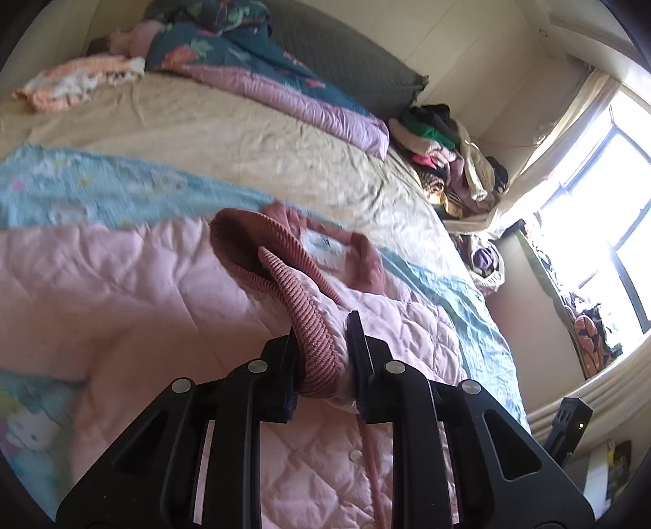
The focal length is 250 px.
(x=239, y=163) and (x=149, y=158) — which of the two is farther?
(x=239, y=163)

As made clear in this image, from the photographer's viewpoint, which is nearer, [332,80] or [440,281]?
[440,281]

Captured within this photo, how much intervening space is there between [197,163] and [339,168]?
1.559 ft

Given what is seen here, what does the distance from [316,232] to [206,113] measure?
52.6 cm

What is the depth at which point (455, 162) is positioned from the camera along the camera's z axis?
1479 millimetres

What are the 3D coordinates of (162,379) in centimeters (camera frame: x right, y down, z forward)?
(-14.2, 10.5, 16.7)

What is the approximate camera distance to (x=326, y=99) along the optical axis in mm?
971

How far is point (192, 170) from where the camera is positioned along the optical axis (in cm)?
39.8

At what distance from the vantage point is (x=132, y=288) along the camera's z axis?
0.645 ft

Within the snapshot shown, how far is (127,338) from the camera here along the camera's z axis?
165mm

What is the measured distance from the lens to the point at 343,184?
712mm

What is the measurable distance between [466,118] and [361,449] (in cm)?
273.7

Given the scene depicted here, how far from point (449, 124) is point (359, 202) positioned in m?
1.525

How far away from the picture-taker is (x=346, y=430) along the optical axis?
0.229 metres

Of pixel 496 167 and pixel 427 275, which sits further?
pixel 496 167

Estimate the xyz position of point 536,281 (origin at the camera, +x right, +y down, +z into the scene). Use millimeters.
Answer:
(1567, 170, 1366)

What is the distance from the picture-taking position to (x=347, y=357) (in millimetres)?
93

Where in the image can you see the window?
(602, 204)
